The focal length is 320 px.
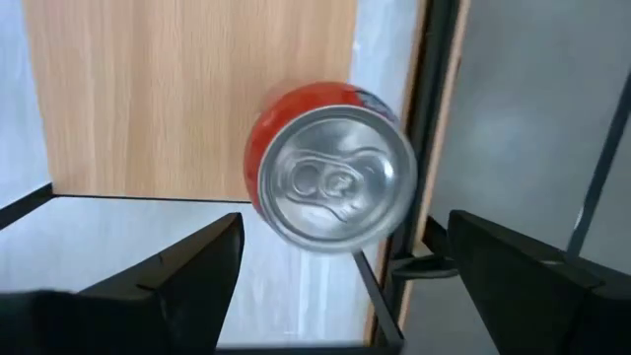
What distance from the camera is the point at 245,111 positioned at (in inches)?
8.68

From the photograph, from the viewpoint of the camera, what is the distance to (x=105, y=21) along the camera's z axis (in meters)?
0.192

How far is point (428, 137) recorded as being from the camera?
0.275 metres

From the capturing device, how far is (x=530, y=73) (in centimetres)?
114.3

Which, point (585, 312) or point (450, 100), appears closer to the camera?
point (585, 312)

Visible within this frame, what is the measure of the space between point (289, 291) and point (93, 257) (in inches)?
7.25

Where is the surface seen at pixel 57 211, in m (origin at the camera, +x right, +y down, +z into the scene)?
(-0.219, 0.029, 0.269)

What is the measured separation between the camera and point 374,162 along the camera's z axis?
113mm

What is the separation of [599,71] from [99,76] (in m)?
1.577

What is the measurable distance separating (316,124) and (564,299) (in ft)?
0.252

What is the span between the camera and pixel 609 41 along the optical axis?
3.762 ft

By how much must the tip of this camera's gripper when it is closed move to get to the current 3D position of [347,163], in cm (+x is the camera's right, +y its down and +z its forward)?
(0.1, -2.3, 0.4)

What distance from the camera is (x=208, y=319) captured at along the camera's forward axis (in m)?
0.080

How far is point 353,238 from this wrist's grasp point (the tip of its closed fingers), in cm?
0.8

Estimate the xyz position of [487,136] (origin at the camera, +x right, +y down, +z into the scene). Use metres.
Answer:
(0.649, -0.153, 1.202)

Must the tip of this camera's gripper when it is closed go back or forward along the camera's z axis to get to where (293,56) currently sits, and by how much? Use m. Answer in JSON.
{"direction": "forward", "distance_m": 0.104}

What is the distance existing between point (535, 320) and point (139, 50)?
234 millimetres

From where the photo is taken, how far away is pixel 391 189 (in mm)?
114

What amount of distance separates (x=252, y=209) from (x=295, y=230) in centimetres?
18.8

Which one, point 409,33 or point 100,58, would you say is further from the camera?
point 409,33

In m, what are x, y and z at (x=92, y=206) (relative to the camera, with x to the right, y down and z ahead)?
(-0.191, 0.025, 0.272)

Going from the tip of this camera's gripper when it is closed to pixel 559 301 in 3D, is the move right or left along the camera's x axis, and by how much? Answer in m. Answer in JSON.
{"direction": "right", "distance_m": 0.040}

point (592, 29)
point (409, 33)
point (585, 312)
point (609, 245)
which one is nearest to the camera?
point (585, 312)

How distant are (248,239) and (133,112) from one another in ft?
0.486

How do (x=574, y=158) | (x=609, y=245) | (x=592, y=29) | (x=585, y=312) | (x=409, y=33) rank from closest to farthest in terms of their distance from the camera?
(x=585, y=312)
(x=409, y=33)
(x=592, y=29)
(x=574, y=158)
(x=609, y=245)

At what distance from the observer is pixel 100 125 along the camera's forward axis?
0.211m

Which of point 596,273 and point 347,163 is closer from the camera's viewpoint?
point 596,273
